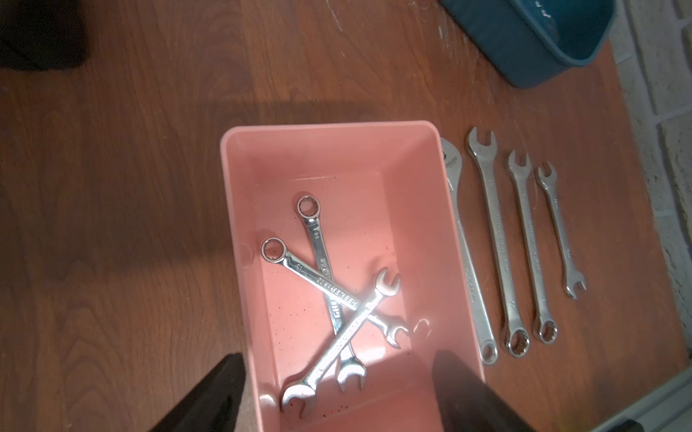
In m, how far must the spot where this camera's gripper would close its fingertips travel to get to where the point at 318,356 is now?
0.15

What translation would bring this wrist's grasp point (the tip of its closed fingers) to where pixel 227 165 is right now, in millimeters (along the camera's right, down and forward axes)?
(-68, -80, 48)

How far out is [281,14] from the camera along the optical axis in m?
0.26

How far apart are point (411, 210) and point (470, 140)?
0.483 ft

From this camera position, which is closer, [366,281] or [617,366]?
[366,281]

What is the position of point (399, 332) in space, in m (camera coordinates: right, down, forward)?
(0.059, 0.109, 0.247)

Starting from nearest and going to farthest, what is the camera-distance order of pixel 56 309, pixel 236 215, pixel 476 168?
pixel 236 215 < pixel 56 309 < pixel 476 168

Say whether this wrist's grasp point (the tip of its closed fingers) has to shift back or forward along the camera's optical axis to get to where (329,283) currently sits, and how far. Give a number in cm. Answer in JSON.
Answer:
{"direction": "forward", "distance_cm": 13.2}

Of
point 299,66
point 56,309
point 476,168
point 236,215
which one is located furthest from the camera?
point 476,168

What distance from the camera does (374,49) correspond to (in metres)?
0.28

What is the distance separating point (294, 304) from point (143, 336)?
11.9 cm

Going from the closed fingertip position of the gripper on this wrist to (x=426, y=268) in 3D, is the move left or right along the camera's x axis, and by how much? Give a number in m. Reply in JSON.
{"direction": "right", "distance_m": 0.074}

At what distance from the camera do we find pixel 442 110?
0.974 ft

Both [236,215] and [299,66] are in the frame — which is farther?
[299,66]

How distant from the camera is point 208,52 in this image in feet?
0.75

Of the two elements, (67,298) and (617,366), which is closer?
(67,298)

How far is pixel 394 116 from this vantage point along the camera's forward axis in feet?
0.91

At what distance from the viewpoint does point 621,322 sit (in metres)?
0.35

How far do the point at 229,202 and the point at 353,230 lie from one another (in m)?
0.13

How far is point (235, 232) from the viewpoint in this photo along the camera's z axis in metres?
0.14

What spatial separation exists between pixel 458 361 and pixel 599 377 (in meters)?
0.42

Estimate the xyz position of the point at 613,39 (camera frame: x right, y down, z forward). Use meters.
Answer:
(0.491, -0.304, 0.437)

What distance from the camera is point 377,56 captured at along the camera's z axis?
0.923ft

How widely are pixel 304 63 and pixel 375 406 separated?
1.063 ft

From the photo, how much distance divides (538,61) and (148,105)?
0.42 meters

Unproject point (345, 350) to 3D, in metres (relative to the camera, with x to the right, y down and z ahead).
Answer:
(0.003, 0.116, 0.227)

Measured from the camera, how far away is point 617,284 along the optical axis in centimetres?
35.1
